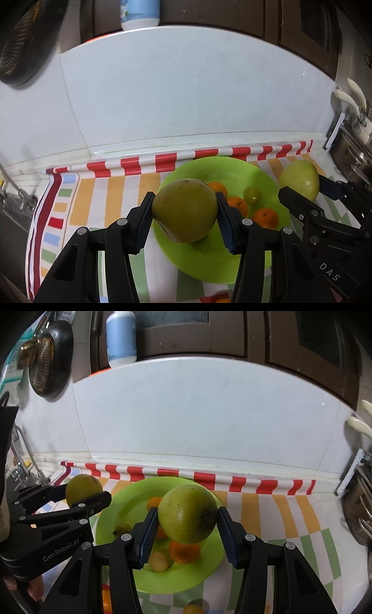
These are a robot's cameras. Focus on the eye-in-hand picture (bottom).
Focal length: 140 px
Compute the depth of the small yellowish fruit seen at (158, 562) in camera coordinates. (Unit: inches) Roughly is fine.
6 in.
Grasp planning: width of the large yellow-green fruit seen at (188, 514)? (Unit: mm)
44 mm.
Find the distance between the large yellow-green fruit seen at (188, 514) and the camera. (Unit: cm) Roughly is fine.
9 cm.
